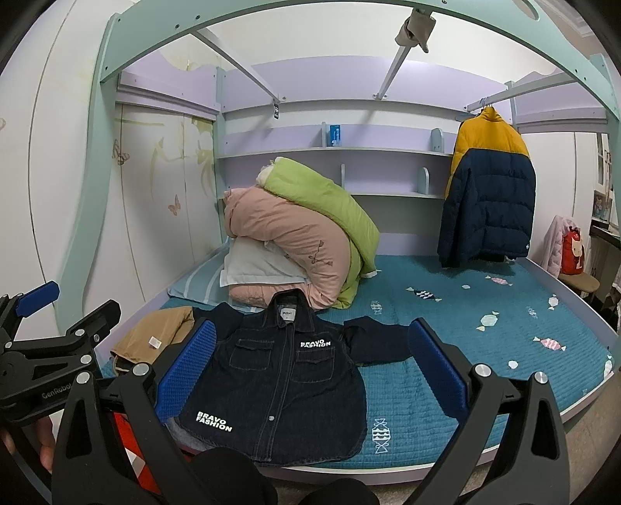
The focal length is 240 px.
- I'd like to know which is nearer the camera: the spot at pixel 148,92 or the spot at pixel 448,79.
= spot at pixel 148,92
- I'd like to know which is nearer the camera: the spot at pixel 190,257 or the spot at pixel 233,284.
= spot at pixel 233,284
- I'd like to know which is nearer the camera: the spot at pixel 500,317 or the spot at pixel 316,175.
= spot at pixel 500,317
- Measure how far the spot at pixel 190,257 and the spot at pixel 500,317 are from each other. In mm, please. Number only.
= 1313
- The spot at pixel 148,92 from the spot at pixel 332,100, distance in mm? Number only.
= 845
